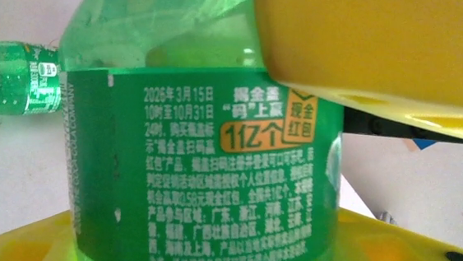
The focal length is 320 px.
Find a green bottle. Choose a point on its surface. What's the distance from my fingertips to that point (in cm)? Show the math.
Where the fingertips would meet: at (205, 220), depth ≈ 9.4 cm
Green bottle: at (204, 164), depth ≈ 4.9 cm
Forward = object depth - fingertip depth = 4.9 - 9.4 = -4.5 cm
Right of the fingertips ≈ -0.1 cm
Down from the fingertips ≈ -2.5 cm
Straight-line distance = sqrt(forward^2 + right^2 + down^2) = sqrt((-4.5)^2 + (-0.1)^2 + (-2.5)^2) = 5.1 cm
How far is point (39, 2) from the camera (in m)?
0.377
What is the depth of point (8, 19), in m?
0.335
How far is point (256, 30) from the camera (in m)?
0.048
